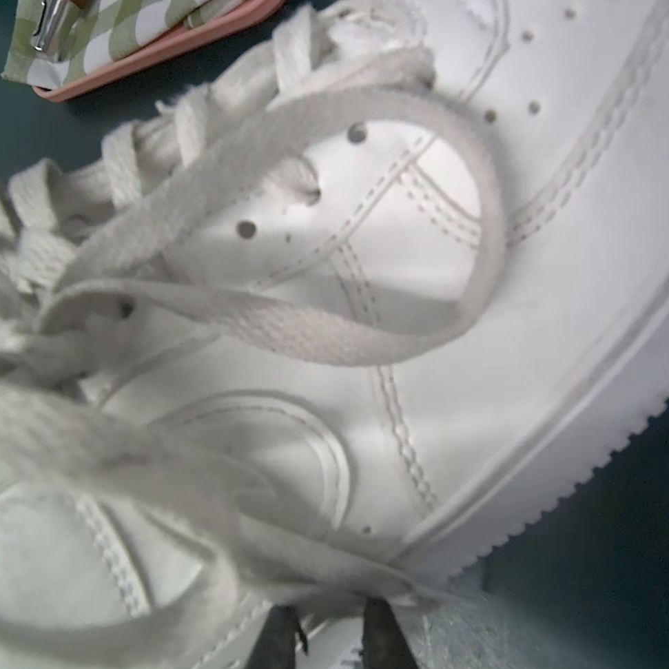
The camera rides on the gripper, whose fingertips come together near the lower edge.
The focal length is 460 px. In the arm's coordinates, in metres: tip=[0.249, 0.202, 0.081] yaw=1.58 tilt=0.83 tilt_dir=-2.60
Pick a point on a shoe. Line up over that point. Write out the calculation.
Shoe: pixel (317, 333)
Spot straight below the gripper: (314, 633)
Offset right in the image ≈ 0.010 m
Offset up in the image ≈ 0.053 m
Image right, in the arm's axes = (cos(yaw), sin(yaw)) = (cos(1.58), sin(1.58)) = (-0.009, 1.000)
Image up, in the arm's axes = (-sin(yaw), cos(yaw)) = (-1.000, -0.009)
Move = offset right × image right + offset up × image up = 0.010 × (-0.009, 1.000) + 0.053 × (-1.000, -0.009) = (-0.053, 0.010) m
Goal = tip + move = (0.249, 0.202) + (-0.053, 0.010) = (0.196, 0.212) m
Distance to move = √((-0.053)² + 0.010²) = 0.054 m
Lined up before moving (within 0.02 m)? 0.054 ≥ 0.02, so no
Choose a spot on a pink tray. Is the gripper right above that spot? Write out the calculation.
Pink tray: pixel (253, 11)
Spot straight below the gripper: (314, 633)
Offset right in the image ≈ -0.062 m
Offset up in the image ≈ 0.229 m
Image right, in the arm's axes = (cos(yaw), sin(yaw)) = (cos(1.58), sin(1.58)) = (-0.009, 1.000)
Image up, in the arm's axes = (-sin(yaw), cos(yaw)) = (-1.000, -0.009)
Move = offset right × image right + offset up × image up = -0.062 × (-0.009, 1.000) + 0.229 × (-1.000, -0.009) = (-0.228, -0.064) m
Goal = tip + move = (0.249, 0.202) + (-0.228, -0.064) = (0.021, 0.138) m
Distance to move = √((-0.228)² + (-0.064)²) = 0.237 m
Lined up (within 0.02 m)? 0.237 ≥ 0.02, so no
